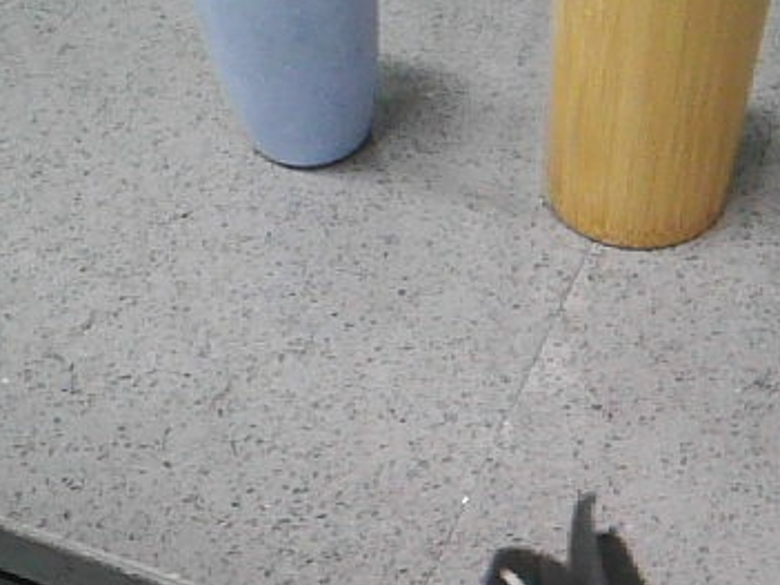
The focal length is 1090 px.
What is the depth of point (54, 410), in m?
0.394
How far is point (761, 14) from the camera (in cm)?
39.5
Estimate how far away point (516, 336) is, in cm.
42.3
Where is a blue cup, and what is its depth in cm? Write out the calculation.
Location: (290, 25)
Opposite edges: (200, 20), (377, 13)
Apparent size = sqrt((377 - 200)**2 + (20 - 13)**2) = 177 px
Physical size ~ 6.9 cm
Distance = focal length * physical size / apparent size = 1090 * 6.9 / 177 = 42.5 cm
